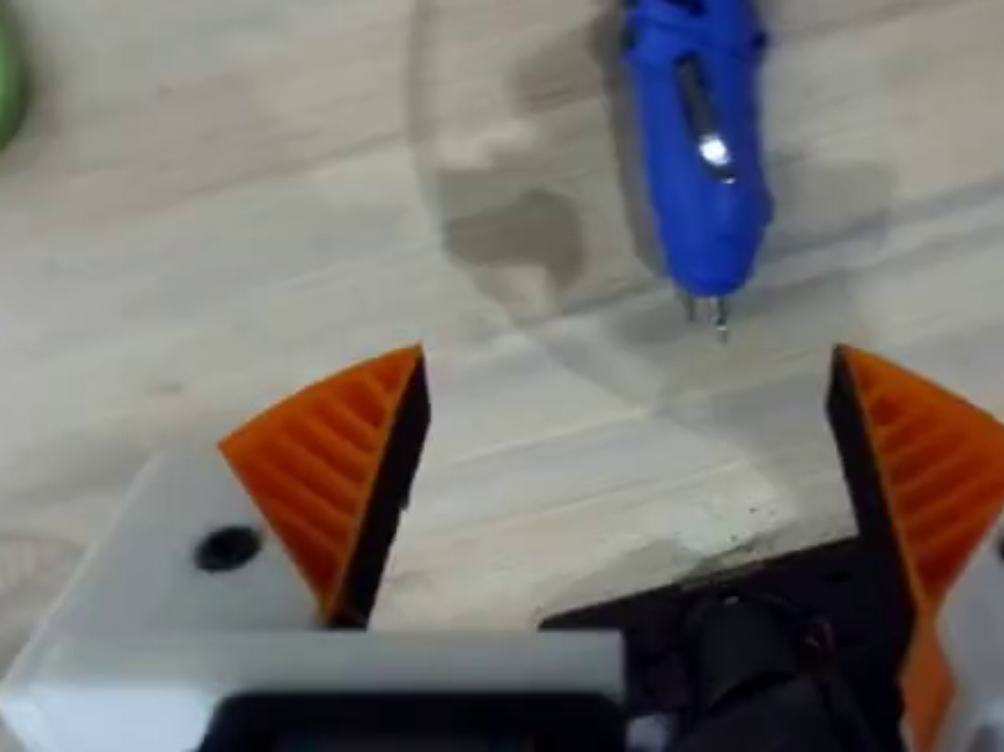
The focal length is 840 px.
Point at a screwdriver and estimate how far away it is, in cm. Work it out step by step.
Position in the image: (693, 21)
Edges: (642, 135), (759, 130)
Size in pixels = √((759 − 642)² + (135 − 130)²) = 117 px
Physical size ≈ 4.5 cm
Depth = focal length × physical size / size in pixels = 840 × 4.5 / 117 = 32.3 cm
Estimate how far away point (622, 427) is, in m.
0.397
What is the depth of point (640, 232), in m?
0.366
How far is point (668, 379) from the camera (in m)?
0.391
